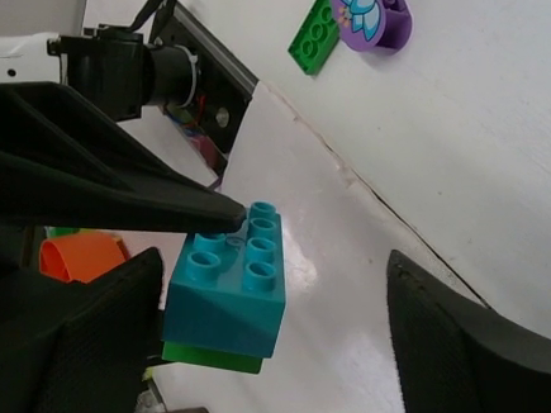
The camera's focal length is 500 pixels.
Operator: Depth estimate for the spot at column 280, row 361, please. Report lengths in millimeters.
Robot: 500
Operator: Which lies at the greater depth: the spot at column 503, row 207 or the spot at column 90, row 351?
Robot: spot at column 503, row 207
Operator: How far is the spot at column 90, row 137 from me, looking through this camera? Report lengths in millimeters.
Robot: 169
Operator: Estimate how far from the lens the spot at column 442, row 164 is. Report lengths in millimeters.
Robot: 339
Operator: What is the distance between the spot at column 338, row 305 and the spot at column 90, row 137, measured point to point? Report lengths in millimeters.
Robot: 302
